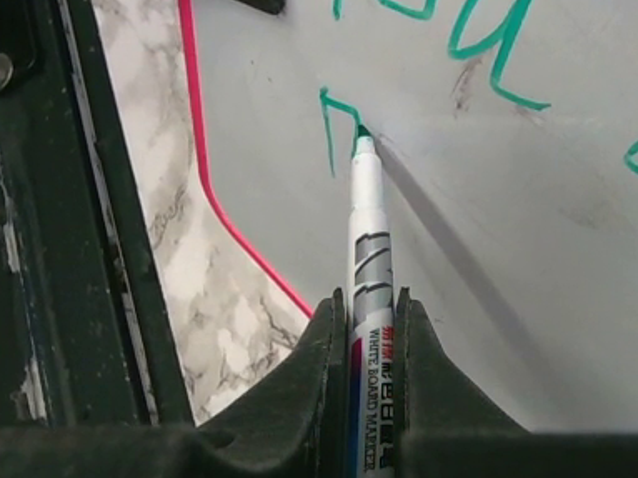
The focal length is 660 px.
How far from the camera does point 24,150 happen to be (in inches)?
18.72

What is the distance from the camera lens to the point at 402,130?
0.170 metres

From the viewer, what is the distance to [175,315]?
39.4cm

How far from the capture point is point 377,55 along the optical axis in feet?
0.527

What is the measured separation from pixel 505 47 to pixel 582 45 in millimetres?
18

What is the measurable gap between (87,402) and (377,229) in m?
0.319

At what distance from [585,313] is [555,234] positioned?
23mm

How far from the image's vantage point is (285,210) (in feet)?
0.856

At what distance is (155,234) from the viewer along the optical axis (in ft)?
1.357

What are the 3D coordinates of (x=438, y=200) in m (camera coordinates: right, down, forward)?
(0.033, -0.010, 0.175)

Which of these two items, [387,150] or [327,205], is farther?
[327,205]

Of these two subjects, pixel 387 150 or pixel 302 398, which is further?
pixel 387 150

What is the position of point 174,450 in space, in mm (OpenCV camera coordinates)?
(-7, 11, 35)

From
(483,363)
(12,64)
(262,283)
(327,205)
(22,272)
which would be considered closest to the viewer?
(483,363)

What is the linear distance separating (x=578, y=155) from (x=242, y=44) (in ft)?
0.401

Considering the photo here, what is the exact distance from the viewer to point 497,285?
0.576 feet

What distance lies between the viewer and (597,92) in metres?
0.115

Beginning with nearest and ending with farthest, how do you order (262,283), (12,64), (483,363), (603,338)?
(603,338)
(483,363)
(262,283)
(12,64)

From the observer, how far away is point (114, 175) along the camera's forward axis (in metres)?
0.443

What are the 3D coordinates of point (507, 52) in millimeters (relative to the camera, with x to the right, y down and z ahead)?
(38, -37, 127)

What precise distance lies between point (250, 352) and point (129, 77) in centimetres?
20.6

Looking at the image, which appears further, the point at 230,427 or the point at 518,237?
the point at 518,237

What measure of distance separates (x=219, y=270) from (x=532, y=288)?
25.1 centimetres
